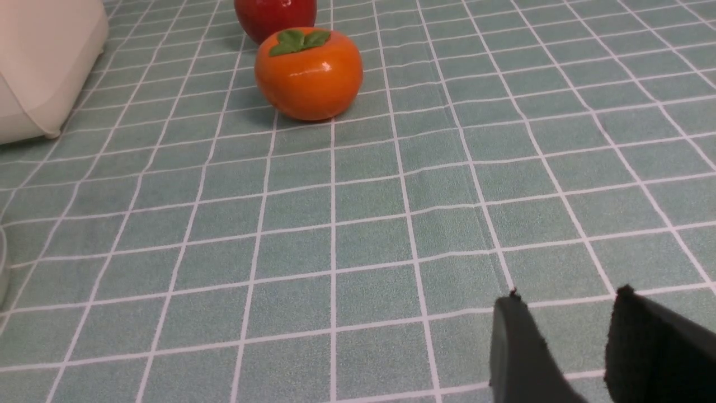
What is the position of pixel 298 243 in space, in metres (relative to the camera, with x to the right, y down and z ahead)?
(-0.044, 0.020, 0.317)

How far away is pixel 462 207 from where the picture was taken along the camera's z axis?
321mm

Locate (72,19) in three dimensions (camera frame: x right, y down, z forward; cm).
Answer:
(-27.9, -18.0, 48.0)

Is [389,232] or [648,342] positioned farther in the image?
[389,232]

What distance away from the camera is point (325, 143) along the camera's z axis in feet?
1.286

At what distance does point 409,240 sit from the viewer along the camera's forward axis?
306 mm

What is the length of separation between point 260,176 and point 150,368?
0.513 feet

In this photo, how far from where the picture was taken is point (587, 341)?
0.796 ft

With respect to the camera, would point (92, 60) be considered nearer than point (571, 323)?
No

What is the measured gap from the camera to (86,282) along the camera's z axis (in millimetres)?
315

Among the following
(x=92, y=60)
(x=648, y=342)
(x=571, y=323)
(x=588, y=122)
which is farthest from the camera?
(x=92, y=60)

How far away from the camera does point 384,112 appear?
416mm

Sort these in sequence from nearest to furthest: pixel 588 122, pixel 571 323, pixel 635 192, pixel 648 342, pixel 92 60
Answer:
pixel 648 342, pixel 571 323, pixel 635 192, pixel 588 122, pixel 92 60

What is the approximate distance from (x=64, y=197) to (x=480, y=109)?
324 mm

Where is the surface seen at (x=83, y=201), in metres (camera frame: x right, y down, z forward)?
(-0.210, -0.007, 0.376)

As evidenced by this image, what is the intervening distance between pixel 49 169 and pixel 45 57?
0.092 meters

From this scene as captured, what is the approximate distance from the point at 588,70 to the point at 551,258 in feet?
0.705

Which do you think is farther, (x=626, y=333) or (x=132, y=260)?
(x=132, y=260)

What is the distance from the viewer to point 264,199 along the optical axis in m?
0.353

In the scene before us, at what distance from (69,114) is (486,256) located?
41.7cm

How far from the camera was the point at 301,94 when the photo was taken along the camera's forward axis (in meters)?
0.382

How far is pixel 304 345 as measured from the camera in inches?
10.28

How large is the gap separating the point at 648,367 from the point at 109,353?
0.266 metres
